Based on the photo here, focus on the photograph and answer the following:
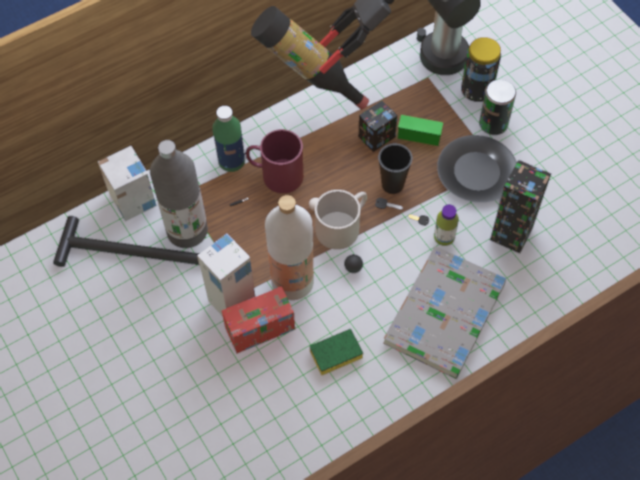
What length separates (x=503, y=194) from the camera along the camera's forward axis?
2.018 m

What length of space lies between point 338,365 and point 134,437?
0.413 m

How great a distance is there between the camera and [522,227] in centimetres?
207.8

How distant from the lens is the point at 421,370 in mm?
2040

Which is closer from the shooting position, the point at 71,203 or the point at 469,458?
the point at 469,458

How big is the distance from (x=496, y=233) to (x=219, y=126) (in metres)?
0.613

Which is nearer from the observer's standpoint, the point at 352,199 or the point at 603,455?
the point at 352,199

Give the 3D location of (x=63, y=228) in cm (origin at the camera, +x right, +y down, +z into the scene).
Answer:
(-53.8, -2.4, 218.3)

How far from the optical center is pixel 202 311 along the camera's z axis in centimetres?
210.7

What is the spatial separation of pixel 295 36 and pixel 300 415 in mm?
758

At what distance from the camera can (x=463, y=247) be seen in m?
2.173

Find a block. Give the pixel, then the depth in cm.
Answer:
(419, 130), 226.5 cm

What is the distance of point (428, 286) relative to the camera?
210.1cm

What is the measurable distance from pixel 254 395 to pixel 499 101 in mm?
804

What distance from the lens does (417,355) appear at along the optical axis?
2036 mm

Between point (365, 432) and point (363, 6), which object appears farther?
point (363, 6)

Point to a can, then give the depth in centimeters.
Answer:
[497, 107], 221.7 centimeters

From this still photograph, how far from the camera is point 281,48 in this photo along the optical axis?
2112 millimetres

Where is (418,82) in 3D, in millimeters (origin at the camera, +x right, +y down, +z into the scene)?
(226, -361, 2384)
